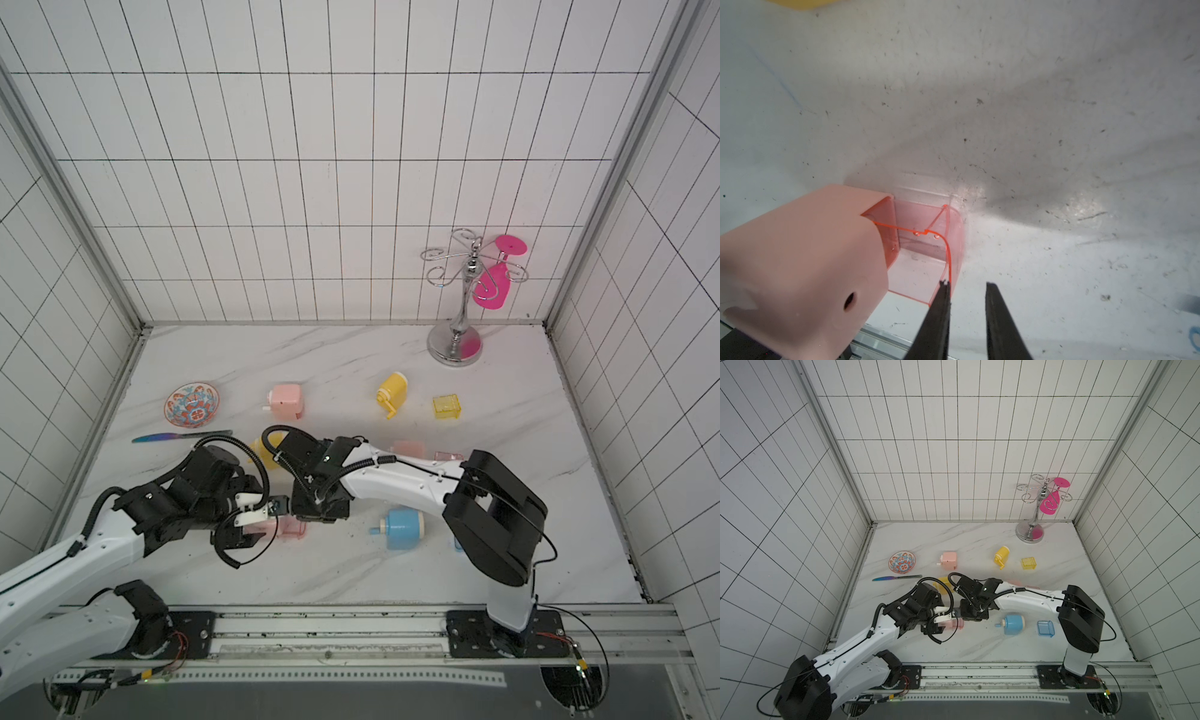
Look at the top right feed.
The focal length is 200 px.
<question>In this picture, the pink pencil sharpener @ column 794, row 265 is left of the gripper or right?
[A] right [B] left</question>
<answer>B</answer>
